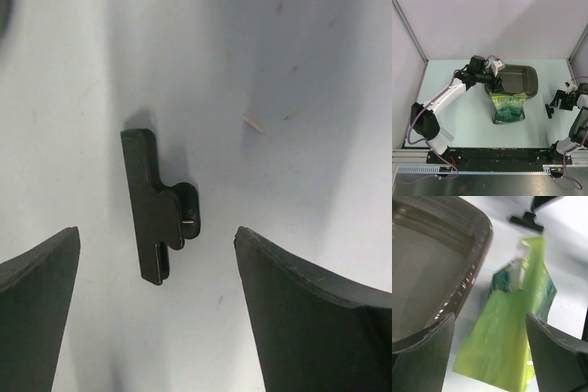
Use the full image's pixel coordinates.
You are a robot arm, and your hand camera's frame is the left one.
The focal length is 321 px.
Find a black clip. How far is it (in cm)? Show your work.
Position in the image: (158, 207)
Opposite edges: (132, 209), (199, 199)
Apparent size = √((199 - 132)² + (209 - 199)²) = 68 px
Real size ≈ 4.2 cm
Depth = focal length × real size / apparent size = 321 × 4.2 / 68 = 19.8 cm
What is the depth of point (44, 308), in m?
0.104
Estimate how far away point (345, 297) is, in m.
0.070
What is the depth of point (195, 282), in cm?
21.0
